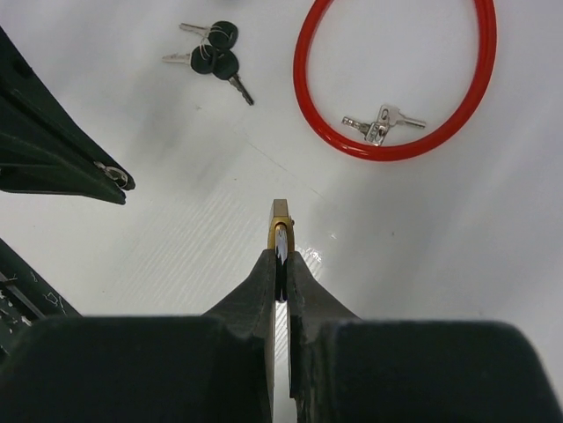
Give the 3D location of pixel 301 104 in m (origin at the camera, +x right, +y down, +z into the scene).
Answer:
(0.015, -0.099, 0.306)

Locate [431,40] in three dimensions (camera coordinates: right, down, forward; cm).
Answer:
(12.8, -15.3, 29.7)

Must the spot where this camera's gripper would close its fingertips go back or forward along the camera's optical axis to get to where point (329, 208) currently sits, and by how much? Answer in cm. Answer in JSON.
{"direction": "forward", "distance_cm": 15.6}

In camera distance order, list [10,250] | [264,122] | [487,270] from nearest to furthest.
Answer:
[487,270], [264,122], [10,250]

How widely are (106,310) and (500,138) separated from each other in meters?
0.393

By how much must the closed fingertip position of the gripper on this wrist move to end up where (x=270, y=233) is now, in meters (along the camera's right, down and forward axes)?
(-0.006, -0.011, 0.007)

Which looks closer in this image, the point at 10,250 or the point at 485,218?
the point at 485,218

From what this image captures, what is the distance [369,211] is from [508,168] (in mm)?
117

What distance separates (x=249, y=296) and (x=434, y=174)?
0.247 meters

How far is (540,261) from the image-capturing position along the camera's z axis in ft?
0.894

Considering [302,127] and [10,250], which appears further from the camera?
[10,250]

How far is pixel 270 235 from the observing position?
0.156 meters

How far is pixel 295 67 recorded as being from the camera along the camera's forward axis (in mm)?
309

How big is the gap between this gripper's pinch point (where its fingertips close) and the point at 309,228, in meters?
0.159

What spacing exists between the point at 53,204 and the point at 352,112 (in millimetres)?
317

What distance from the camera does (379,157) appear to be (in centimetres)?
29.2

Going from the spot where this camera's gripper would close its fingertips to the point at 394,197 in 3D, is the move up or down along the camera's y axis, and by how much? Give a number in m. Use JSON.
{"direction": "up", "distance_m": 0.034}

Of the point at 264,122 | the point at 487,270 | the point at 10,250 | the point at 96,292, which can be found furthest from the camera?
the point at 10,250

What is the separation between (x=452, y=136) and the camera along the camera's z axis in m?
0.290

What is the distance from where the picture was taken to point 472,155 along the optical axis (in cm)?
28.6

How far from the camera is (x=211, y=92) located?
331 millimetres

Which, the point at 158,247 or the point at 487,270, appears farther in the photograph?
the point at 158,247

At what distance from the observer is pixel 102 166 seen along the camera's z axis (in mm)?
198

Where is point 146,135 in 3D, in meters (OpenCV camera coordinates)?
(-0.137, -0.080, 0.341)

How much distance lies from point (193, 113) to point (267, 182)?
0.334ft

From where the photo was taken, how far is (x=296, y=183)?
0.311 metres

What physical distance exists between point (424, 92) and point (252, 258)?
0.691 ft
